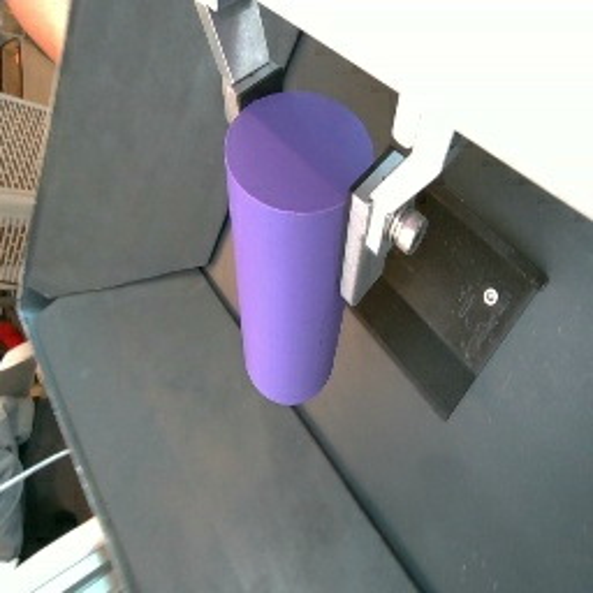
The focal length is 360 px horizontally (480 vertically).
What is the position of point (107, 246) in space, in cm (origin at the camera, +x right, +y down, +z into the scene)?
(-23.1, -4.7, 45.5)

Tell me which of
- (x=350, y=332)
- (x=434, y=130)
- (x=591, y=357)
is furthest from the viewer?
(x=350, y=332)

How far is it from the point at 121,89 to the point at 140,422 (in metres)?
0.274

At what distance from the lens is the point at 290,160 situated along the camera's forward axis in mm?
118

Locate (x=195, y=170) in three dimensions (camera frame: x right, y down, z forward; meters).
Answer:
(-0.110, -0.110, 0.420)

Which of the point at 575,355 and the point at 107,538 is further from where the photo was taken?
the point at 107,538

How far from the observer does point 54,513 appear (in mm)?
1060

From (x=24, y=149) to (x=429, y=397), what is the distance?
1.704 meters

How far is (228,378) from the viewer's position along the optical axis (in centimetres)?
41.4

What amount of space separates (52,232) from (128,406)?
0.634 feet

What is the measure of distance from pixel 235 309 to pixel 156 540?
0.672 ft

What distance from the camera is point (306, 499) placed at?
0.359 meters

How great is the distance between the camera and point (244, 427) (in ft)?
1.282

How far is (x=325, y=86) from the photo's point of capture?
36.3cm

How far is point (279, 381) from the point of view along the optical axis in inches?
6.69

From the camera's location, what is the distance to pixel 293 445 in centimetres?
38.0

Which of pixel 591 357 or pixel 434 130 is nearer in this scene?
pixel 434 130

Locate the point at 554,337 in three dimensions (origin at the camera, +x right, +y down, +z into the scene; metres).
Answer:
(0.196, 0.023, 0.265)

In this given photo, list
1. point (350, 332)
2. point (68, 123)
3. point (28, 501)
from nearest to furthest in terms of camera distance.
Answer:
point (350, 332) → point (68, 123) → point (28, 501)

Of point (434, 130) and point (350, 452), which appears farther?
point (350, 452)

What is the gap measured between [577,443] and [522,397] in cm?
4.0

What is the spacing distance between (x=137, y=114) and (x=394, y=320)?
12.57 inches

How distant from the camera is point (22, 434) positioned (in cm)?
105.8
